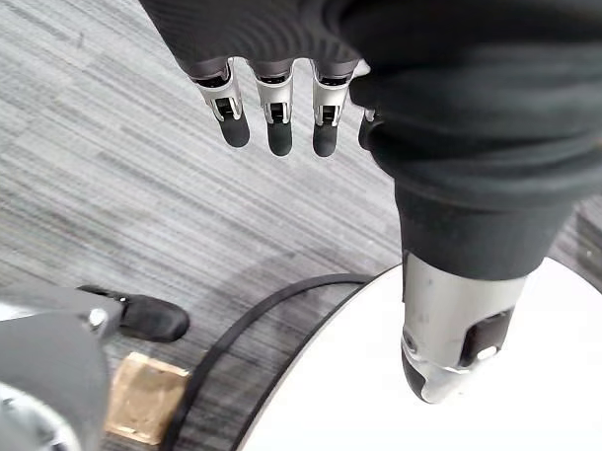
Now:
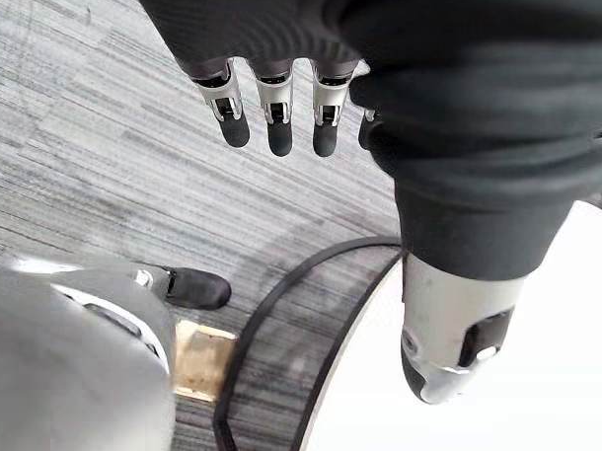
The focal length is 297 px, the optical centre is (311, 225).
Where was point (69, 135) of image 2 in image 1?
[43, 152]
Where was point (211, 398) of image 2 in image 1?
[154, 441]
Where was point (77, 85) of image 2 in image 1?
[59, 104]
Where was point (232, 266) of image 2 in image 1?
[194, 297]
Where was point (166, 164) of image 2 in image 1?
[138, 187]
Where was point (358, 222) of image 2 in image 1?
[331, 258]
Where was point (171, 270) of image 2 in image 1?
[126, 297]
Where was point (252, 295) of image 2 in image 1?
[211, 329]
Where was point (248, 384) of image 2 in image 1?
[196, 428]
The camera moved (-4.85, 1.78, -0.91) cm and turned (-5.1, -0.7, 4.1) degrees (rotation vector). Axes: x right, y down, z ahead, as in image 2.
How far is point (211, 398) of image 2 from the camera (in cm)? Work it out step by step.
Same point in image 1: (154, 441)
Lens distortion: small
Without the rotation = (154, 441) rotated by (5.1, 0.7, -4.1) degrees = (181, 411)
Shift in x = 181 − 211 = -30 px
Pixels from centre = 181 − 311 = -130 px
Depth = (focal length × move right − pixels from centre × move ahead) ÷ shift = (297 × (-4.85) − (-130) × (-0.91)) ÷ (-30) = (-1440.45 − 118.3) ÷ (-30) = -1558.75 ÷ (-30) = 52.0 cm
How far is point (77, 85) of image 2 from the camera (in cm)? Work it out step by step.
Same point in image 1: (59, 104)
Lens distortion: small
Without the rotation = (59, 104) rotated by (5.1, 0.7, -4.1) degrees = (46, 93)
Shift in x = 46 − 77 = -31 px
Pixels from centre = 46 − 311 = -265 px
Depth = (focal length × move right − pixels from centre × move ahead) ÷ shift = (297 × (-4.85) − (-265) × (-0.91)) ÷ (-31) = (-1440.45 − 241.15) ÷ (-31) = -1681.6 ÷ (-31) = 54.2 cm
